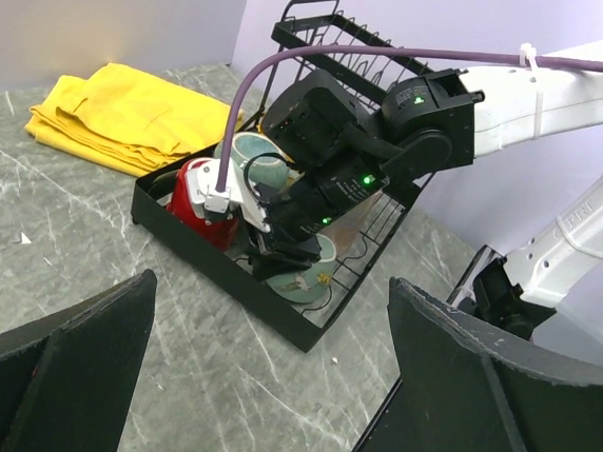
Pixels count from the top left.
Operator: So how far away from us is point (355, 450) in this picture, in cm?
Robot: It's 42.7cm away.
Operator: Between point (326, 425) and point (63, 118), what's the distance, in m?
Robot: approx 0.531m
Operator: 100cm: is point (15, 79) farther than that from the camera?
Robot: Nope
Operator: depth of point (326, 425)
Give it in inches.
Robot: I'd say 17.1in.
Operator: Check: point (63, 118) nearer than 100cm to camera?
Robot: Yep
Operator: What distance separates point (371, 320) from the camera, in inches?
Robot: About 22.3in.
